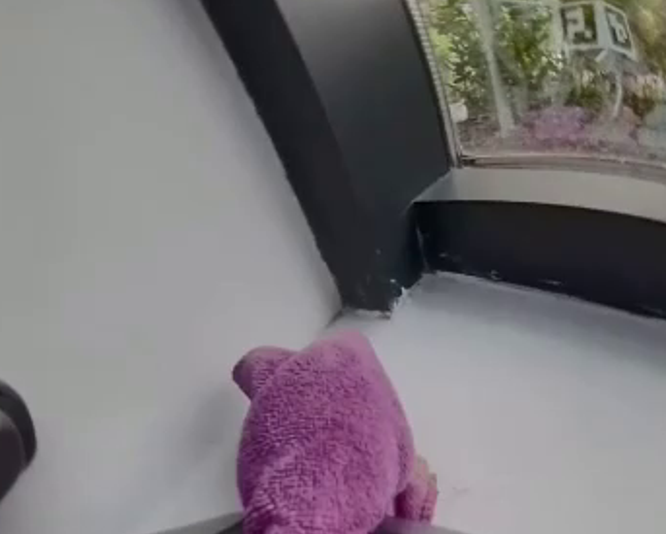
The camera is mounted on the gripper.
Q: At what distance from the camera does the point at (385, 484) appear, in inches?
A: 2.6
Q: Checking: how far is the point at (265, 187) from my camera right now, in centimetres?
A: 16.0
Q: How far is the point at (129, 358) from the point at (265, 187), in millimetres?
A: 109
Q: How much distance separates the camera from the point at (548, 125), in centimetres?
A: 19.6
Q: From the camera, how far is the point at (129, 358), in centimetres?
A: 11.0
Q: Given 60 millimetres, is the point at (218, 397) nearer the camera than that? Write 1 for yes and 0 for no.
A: 0
